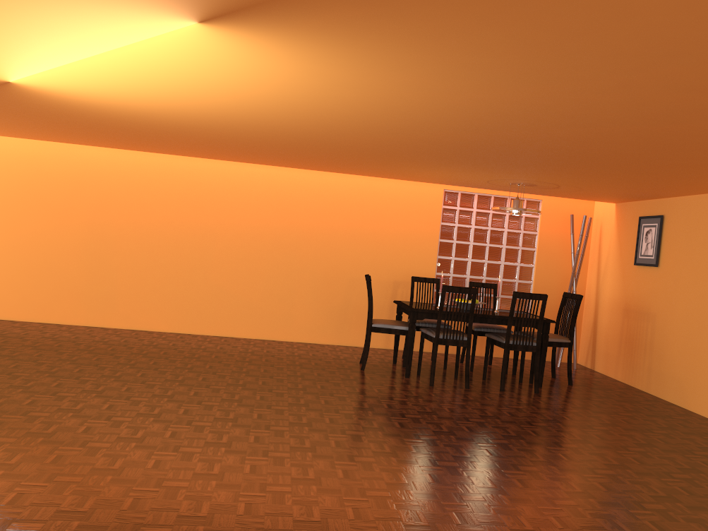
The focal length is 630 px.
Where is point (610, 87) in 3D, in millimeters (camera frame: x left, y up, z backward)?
(-957, 661, -2325)

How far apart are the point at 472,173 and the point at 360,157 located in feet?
3.13

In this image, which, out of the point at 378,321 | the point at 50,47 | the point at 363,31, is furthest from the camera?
the point at 378,321

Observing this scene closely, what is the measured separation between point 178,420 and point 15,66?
6.35 ft

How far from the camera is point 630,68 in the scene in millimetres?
2085

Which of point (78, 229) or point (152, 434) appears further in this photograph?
point (78, 229)

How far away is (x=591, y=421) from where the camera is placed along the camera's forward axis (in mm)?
4274

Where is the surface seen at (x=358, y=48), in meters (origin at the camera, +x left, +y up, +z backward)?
(-0.01, 0.75, -2.15)

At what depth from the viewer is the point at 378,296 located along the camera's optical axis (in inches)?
256

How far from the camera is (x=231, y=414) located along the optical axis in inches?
142

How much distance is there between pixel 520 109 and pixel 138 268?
4535 mm

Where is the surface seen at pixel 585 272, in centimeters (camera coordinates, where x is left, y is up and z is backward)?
(-250, -7, -674)

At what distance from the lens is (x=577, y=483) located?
3020mm

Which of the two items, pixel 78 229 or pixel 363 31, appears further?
pixel 78 229

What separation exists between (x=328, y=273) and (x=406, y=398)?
89.5 inches

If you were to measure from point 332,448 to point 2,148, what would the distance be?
15.7 feet

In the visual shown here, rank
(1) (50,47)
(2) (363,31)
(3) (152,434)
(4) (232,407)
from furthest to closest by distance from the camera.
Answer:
(4) (232,407) > (3) (152,434) > (1) (50,47) > (2) (363,31)

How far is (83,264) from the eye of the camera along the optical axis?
242 inches

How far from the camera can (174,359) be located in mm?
5014

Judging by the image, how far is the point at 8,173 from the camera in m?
6.03

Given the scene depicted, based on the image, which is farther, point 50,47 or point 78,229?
point 78,229

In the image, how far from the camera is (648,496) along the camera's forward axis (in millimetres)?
2929

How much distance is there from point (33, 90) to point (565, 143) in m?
2.94
